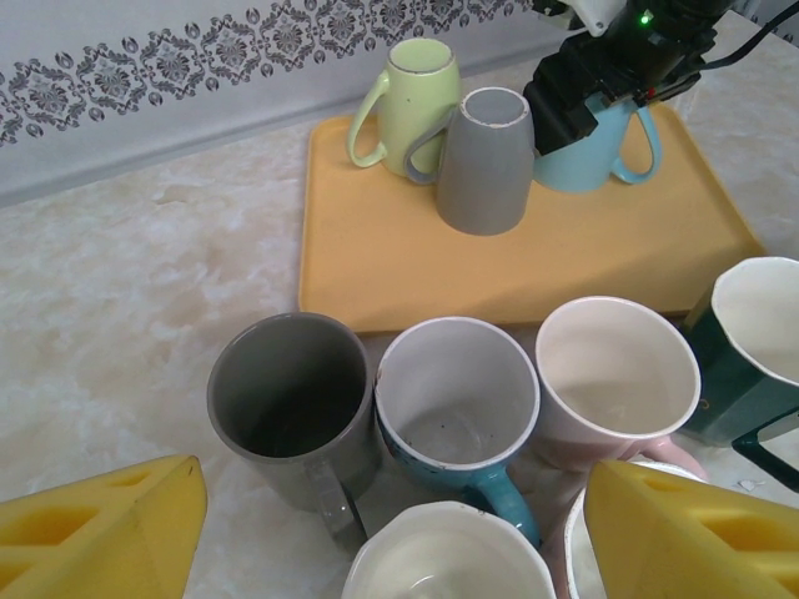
- Tapping the dark green mug @ (742, 327) on its right side as the camera sees it: will that move the dark green mug @ (742, 327) away from the pale mug @ (417, 87)?
- No
- If you sort the blue mug @ (581, 167) and the pale mug @ (417, 87) by negative x ascending, which is at index 0, the blue mug @ (581, 167) or the pale mug @ (417, 87)?
- The blue mug
- If someone wrongly assumed the blue mug @ (581, 167) and the dark green mug @ (742, 327) were equally far from the camera, would they underestimate or overestimate how big the dark green mug @ (742, 327) is compared with the blue mug @ (581, 167)?
- Overestimate
- Would a camera move just long enough to touch the white mug @ (445, 549) be too short to touch the blue mug @ (581, 167)?
- Yes
- Which of the white mug @ (445, 549) or the blue mug @ (581, 167) does not have the other one to its right, from the camera's view?
- The blue mug
- If the dark green mug @ (742, 327) and the white mug @ (445, 549) were both pushed rightward across the camera's view, which of the white mug @ (445, 549) or the dark green mug @ (742, 327) would be in the lead?
- The dark green mug
